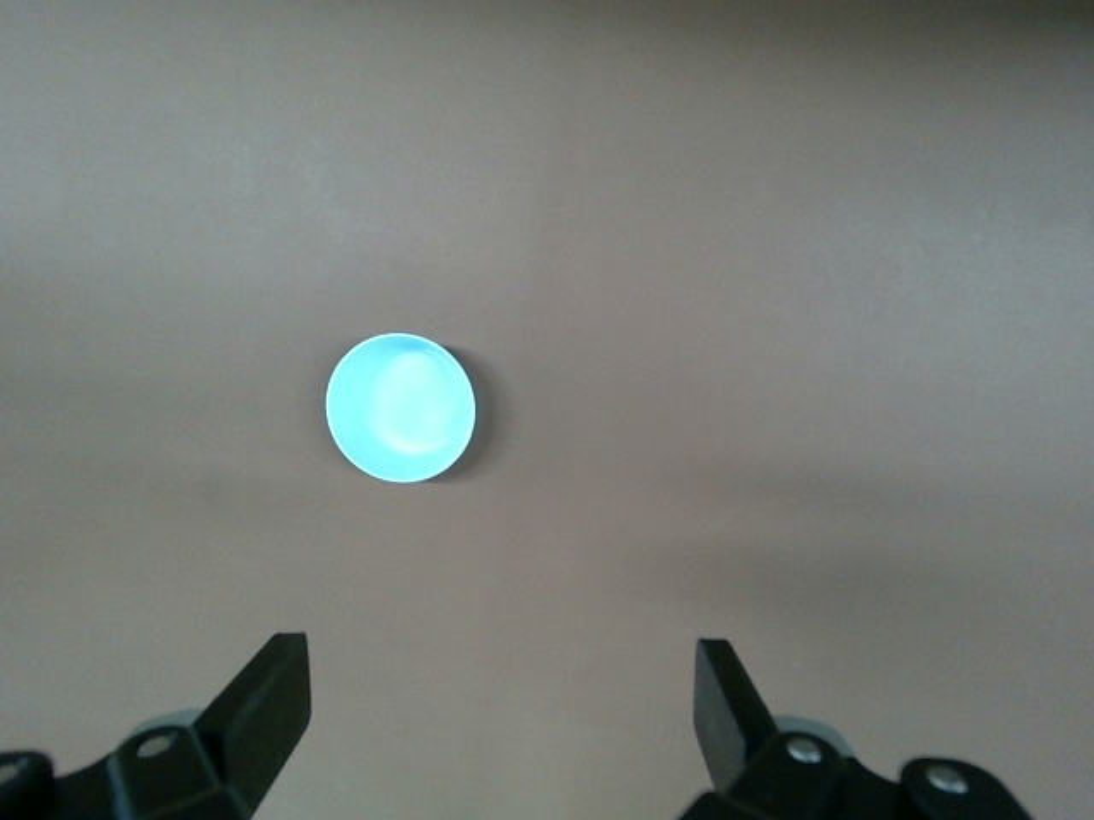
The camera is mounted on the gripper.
<question>What does the blue bowl at (400, 409) measure across?</question>
<answer>~4.8 in</answer>
<question>What distance is the blue bowl at (400, 409) from the camera at?</question>
<answer>~22.1 in</answer>
